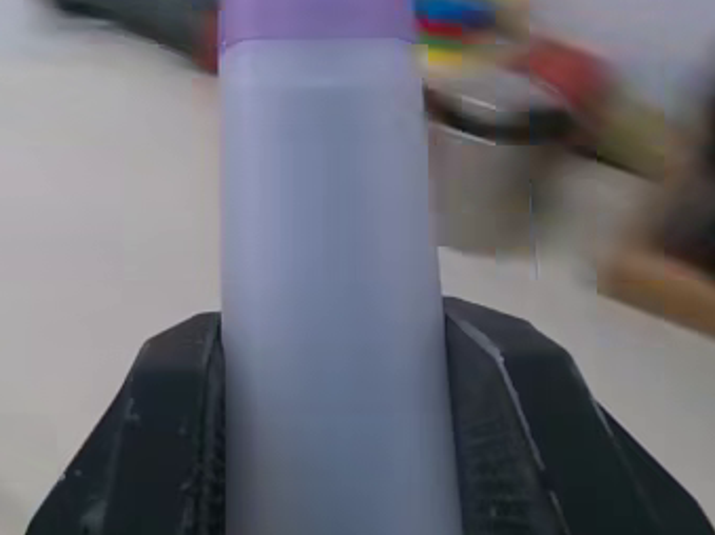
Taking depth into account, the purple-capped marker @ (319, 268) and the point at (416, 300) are 11 mm apart.
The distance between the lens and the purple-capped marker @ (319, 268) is 90 mm.
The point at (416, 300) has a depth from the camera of 92 mm.
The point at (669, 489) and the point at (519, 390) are 14 mm apart.
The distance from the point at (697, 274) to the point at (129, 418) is 421 mm.
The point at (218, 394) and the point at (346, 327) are 16 mm apart.
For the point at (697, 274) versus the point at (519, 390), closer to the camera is the point at (519, 390).
